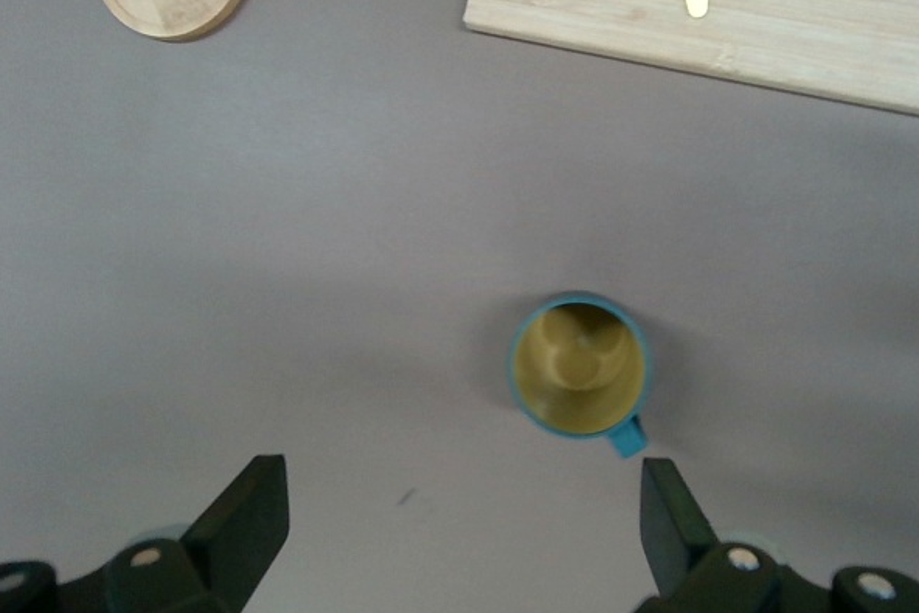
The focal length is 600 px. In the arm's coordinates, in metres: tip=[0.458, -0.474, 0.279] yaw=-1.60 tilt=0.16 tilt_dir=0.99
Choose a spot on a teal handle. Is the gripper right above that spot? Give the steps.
Teal handle: pixel (629, 439)
Going straight down, the gripper lands at: (542, 346)
Offset right in the image ~ 0.060 m
Offset up in the image ~ -0.057 m
Image right, in the arm's axes = (cos(yaw), sin(yaw)) = (cos(-1.60), sin(-1.60)) = (-0.029, -1.000)
Image up, in the arm's axes = (-sin(yaw), cos(yaw)) = (1.000, -0.029)
Move = offset right * image right + offset up * image up = 0.060 * (-0.029, -1.000) + (-0.057) * (1.000, -0.029) = (-0.059, -0.058) m
New position = tip + move = (0.458, -0.474) + (-0.059, -0.058) = (0.399, -0.532) m
Distance to move = sqrt((-0.059)**2 + (-0.058)**2) = 0.083 m
Lined up (within 0.02 m)? 0.083 >= 0.02, so no
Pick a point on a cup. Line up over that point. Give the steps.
Cup: pixel (578, 359)
Going straight down, the gripper lands at: (542, 346)
Offset right in the image ~ 0.025 m
Offset up in the image ~ -0.009 m
Image right, in the arm's axes = (cos(yaw), sin(yaw)) = (cos(-1.60), sin(-1.60)) = (-0.029, -1.000)
Image up, in the arm's axes = (-sin(yaw), cos(yaw)) = (1.000, -0.029)
Move = offset right * image right + offset up * image up = 0.025 * (-0.029, -1.000) + (-0.009) * (1.000, -0.029) = (-0.010, -0.025) m
New position = tip + move = (0.458, -0.474) + (-0.010, -0.025) = (0.448, -0.499) m
Distance to move = sqrt((-0.010)**2 + (-0.025)**2) = 0.027 m
Lined up to begin with (within 0.02 m)? 0.027 >= 0.02, so no
